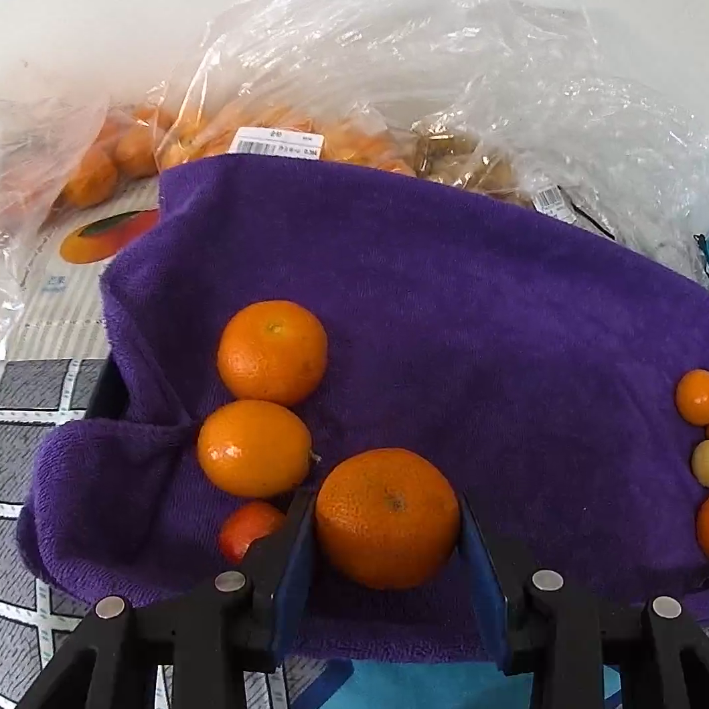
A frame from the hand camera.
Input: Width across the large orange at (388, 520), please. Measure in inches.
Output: 1.5 inches wide.
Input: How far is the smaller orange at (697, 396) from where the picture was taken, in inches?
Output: The depth is 7.2 inches.
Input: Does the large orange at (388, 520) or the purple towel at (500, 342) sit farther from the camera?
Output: The purple towel is the farther one.
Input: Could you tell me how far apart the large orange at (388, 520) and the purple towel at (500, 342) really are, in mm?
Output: 118 millimetres
